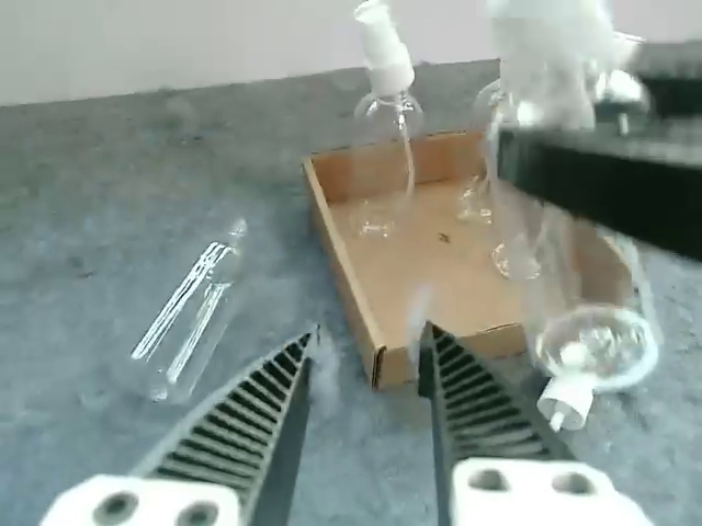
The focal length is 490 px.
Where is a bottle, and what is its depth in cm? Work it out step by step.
Pixel: (167, 362)
Edge pixels: (145, 394), (242, 260)
Size in pixels = sqrt((242 - 145)^2 + (394 - 260)^2) = 165 px
Physical size ≈ 9.9 cm
Distance from the camera = focal length * physical size / size in pixels = 490 * 9.9 / 165 = 29.4 cm
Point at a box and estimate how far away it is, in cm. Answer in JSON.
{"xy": [440, 251], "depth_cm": 32.8}
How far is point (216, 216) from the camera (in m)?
0.35
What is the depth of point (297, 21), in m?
0.43
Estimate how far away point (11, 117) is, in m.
0.41
